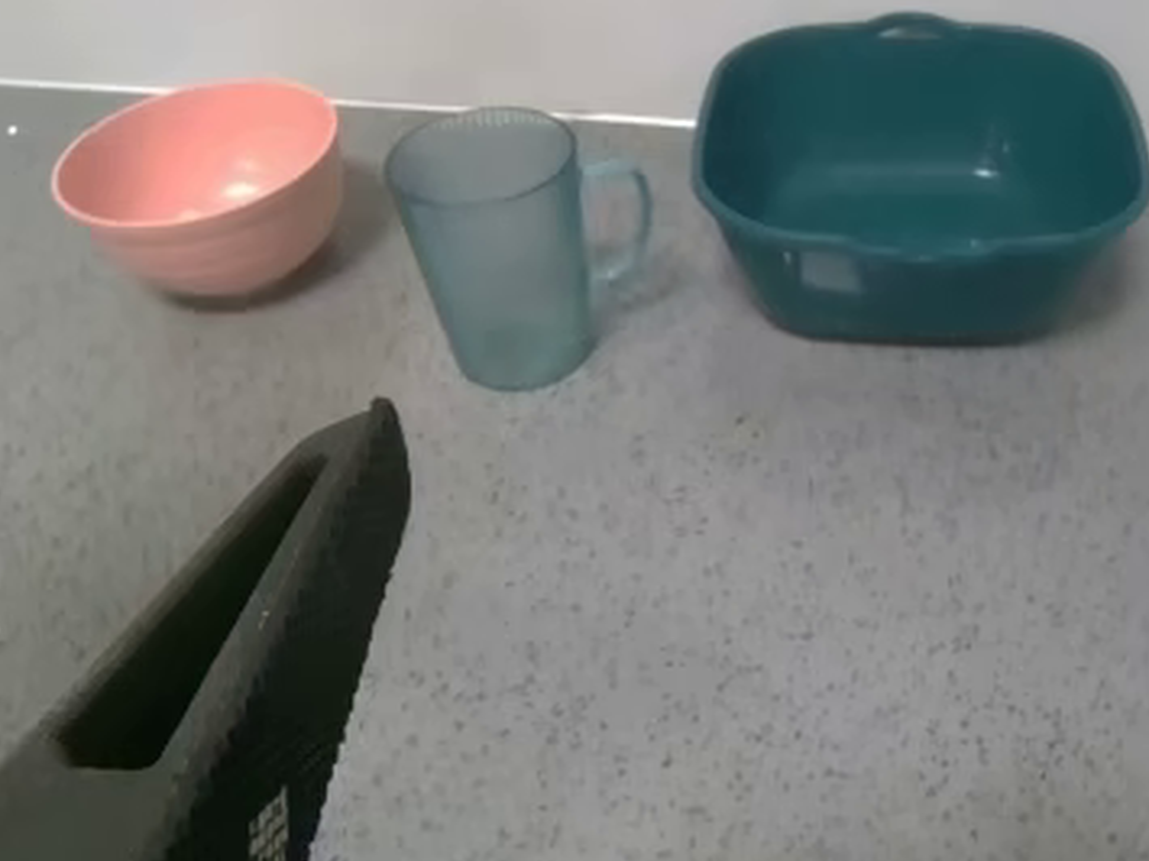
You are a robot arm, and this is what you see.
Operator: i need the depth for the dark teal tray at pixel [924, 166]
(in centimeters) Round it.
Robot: 60 centimeters
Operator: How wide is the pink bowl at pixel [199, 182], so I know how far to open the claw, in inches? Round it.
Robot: 6 inches
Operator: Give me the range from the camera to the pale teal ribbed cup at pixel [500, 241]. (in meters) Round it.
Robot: 0.45 meters
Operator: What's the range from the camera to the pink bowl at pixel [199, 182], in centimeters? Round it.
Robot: 60 centimeters
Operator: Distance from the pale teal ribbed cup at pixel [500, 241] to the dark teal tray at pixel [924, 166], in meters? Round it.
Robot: 0.28 meters
